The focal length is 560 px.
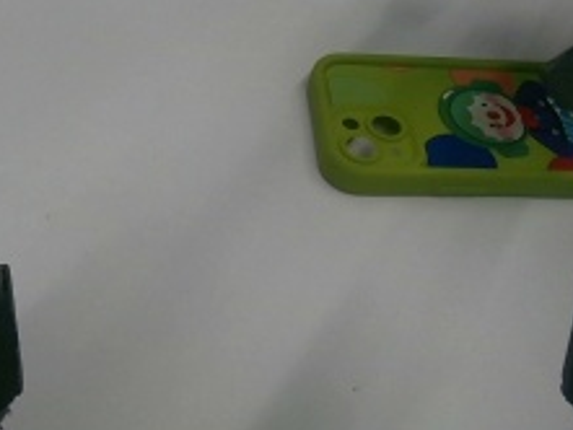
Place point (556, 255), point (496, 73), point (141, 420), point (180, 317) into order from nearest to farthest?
point (141, 420), point (180, 317), point (556, 255), point (496, 73)

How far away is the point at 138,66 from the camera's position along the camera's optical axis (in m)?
0.261

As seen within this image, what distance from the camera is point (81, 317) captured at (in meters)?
0.181

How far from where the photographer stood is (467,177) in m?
0.230

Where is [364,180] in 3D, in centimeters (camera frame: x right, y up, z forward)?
(3.0, 1.3, 22.5)

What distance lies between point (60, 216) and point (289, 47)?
143mm

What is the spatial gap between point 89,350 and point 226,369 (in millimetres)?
45

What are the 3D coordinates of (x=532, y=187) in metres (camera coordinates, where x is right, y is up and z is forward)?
(0.099, 0.011, 0.237)

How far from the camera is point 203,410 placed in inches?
6.63

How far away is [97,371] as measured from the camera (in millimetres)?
171

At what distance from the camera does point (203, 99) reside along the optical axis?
0.253 metres

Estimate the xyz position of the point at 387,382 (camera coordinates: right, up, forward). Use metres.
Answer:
(0.033, -0.055, 0.183)

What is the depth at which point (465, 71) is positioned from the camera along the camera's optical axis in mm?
272

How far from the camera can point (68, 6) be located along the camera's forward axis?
282mm

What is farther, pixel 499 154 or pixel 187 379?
pixel 499 154

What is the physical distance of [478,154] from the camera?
0.239 metres

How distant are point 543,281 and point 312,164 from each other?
9.9cm

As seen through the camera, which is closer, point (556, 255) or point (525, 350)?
point (525, 350)

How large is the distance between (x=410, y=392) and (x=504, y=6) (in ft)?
0.790

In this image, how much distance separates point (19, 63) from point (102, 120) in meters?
0.055

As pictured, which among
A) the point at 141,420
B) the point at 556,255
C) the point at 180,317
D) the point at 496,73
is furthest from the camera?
the point at 496,73

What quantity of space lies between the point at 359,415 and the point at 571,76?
0.128 meters

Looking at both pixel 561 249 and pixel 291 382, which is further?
pixel 561 249
